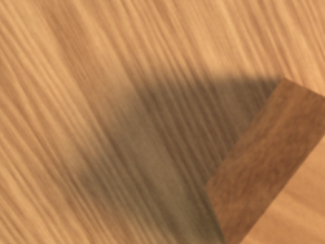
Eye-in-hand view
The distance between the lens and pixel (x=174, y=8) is 155 millimetres.
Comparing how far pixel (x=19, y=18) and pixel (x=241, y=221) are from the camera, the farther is pixel (x=19, y=18).
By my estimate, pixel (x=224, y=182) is 157 millimetres from the camera.
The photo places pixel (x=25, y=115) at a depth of 161 millimetres.
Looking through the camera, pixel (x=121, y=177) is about 169 millimetres away.
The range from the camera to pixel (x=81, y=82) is 159 millimetres.
